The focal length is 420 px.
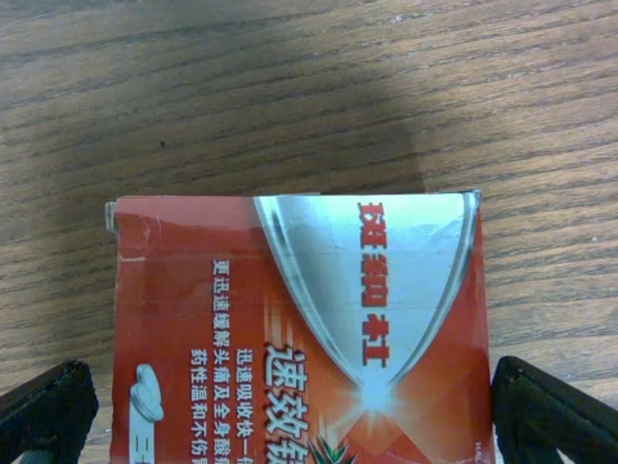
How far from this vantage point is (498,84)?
13.2 cm

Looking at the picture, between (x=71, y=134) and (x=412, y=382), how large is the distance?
0.122 metres

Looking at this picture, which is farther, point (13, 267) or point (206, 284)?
point (13, 267)

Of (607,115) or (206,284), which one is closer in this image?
(206,284)

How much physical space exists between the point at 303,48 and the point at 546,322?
112mm

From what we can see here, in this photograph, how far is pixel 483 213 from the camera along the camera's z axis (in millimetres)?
130

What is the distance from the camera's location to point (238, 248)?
0.092 meters

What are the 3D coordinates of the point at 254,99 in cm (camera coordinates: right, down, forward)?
(-1.7, -4.1, 12.9)

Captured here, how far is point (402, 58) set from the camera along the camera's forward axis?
0.429 feet

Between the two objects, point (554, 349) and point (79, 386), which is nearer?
point (79, 386)

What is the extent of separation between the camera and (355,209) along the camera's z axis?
96mm

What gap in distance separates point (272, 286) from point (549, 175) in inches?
3.72

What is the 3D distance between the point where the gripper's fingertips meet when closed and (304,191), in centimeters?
5.8

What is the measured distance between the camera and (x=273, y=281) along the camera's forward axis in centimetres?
9.2

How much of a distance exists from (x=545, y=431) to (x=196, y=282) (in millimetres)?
74

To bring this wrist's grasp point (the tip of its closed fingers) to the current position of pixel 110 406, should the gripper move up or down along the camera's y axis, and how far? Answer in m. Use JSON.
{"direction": "down", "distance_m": 0.020}

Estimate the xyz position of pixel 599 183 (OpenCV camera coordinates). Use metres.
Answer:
(0.088, -0.015, 0.131)

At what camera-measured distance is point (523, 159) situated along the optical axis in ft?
0.430

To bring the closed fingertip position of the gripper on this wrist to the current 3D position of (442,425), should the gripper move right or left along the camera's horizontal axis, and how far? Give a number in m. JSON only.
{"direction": "right", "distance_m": 0.036}

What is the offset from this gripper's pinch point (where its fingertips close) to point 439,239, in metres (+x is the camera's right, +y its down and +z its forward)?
(0.036, -0.032, 0.001)

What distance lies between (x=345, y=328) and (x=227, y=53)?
0.301 feet

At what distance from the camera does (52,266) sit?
0.413 feet

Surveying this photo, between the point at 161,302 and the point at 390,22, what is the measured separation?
10.7cm

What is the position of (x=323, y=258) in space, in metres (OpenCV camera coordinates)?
(0.003, 0.006, 0.093)

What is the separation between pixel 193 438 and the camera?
0.292 ft
